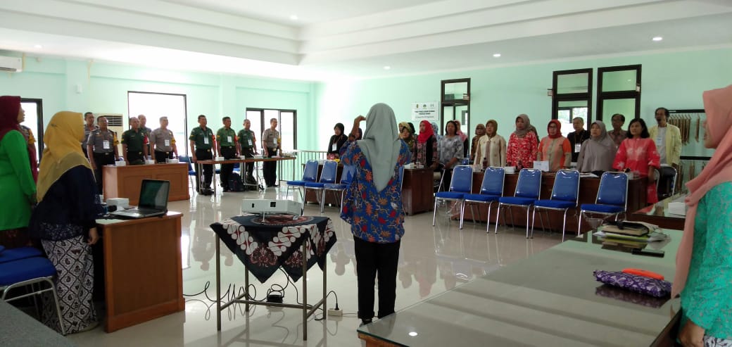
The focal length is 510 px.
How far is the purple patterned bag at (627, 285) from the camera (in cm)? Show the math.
Edges: (593, 275), (670, 290)
True size ≈ 30.6 cm
Size in pixels = √((670 − 593)² + (290 − 275)²) = 78 px
Depth = focal length × true size / size in pixels = 510 × 30.6 / 78 = 200.1 cm
